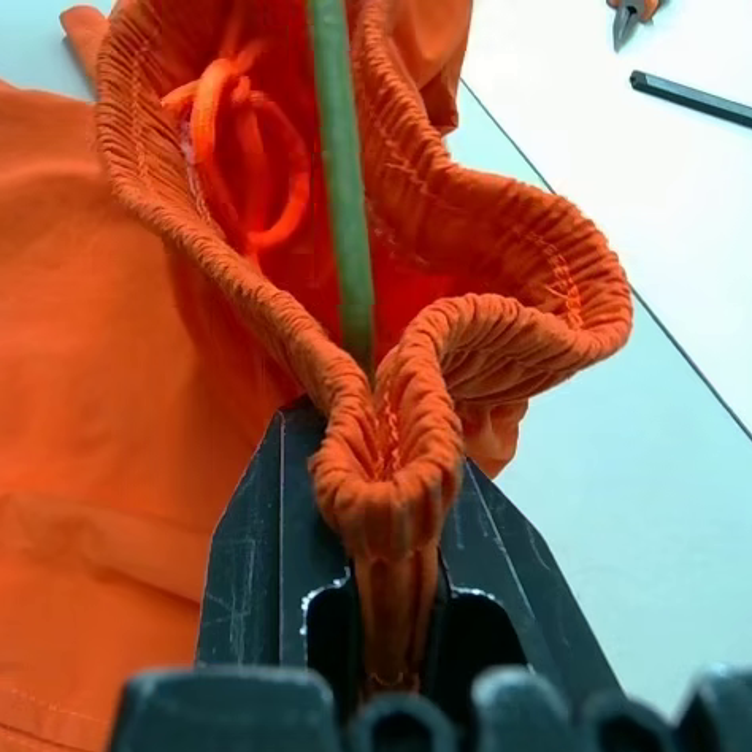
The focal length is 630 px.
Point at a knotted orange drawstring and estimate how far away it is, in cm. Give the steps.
Position in the image: (203, 95)
Opposite edges: (193, 158), (286, 117)
Apparent size = √((286 - 193)² + (158 - 117)²) = 102 px
Actual size ≈ 1.9 cm
Depth = focal length × actual size / apparent size = 630 × 1.9 / 102 = 11.7 cm
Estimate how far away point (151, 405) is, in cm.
21.5
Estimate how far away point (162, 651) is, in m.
0.18
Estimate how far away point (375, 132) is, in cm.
9.6
